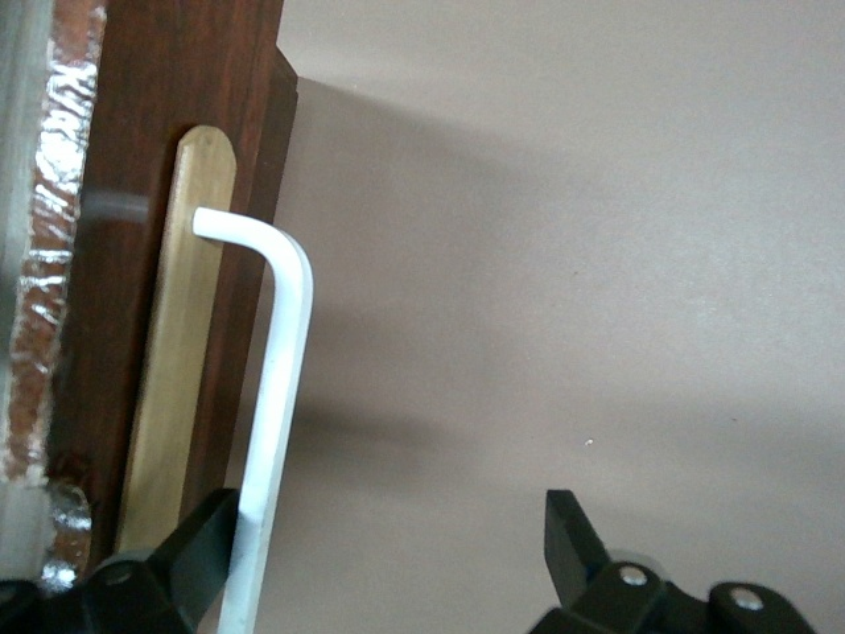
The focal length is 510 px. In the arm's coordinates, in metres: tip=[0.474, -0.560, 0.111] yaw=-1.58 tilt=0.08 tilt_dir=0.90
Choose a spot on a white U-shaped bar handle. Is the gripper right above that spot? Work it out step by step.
White U-shaped bar handle: at (285, 256)
Going straight down, the gripper lands at: (422, 427)
Offset right in the picture ≈ -0.023 m
Offset up in the picture ≈ 0.081 m
Picture right, in the arm's axes = (cos(yaw), sin(yaw)) = (cos(-1.58), sin(-1.58)) = (-0.009, -1.000)
Picture up, in the arm's axes = (-sin(yaw), cos(yaw)) = (1.000, -0.009)
Move = offset right × picture right + offset up × picture up = -0.023 × (-0.009, -1.000) + 0.081 × (1.000, -0.009) = (0.081, 0.022) m
Target = tip + move = (0.474, -0.560) + (0.081, 0.022) = (0.555, -0.538) m
Distance to move = √(0.081² + 0.022²) = 0.084 m
Lined up (within 0.02 m)? 0.084 ≥ 0.02, so no
